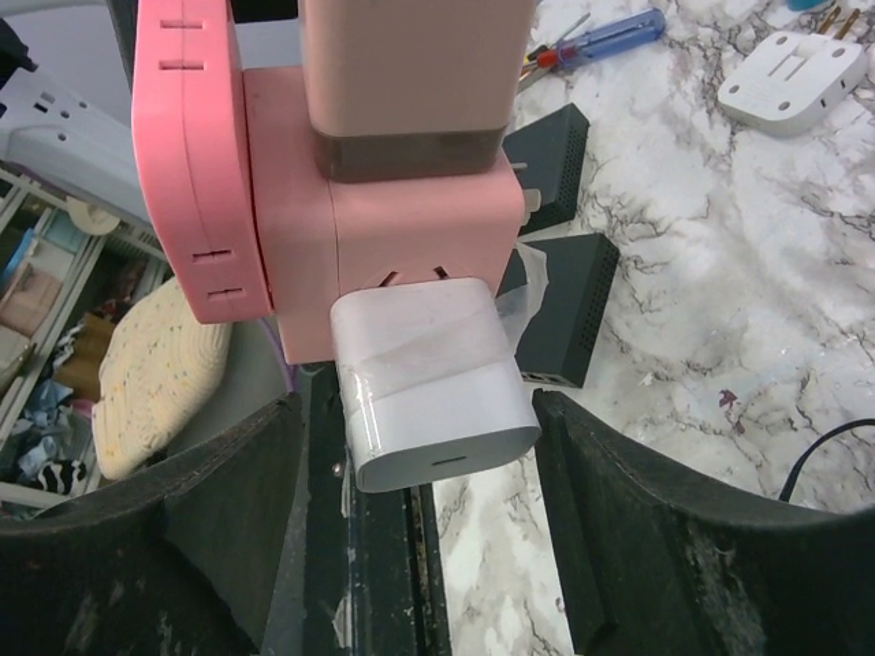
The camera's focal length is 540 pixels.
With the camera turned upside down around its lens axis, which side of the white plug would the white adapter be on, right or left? left
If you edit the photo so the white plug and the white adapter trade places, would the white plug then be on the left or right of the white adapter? right
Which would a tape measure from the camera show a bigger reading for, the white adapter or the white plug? the white adapter
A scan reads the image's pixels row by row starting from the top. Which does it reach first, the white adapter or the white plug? the white adapter
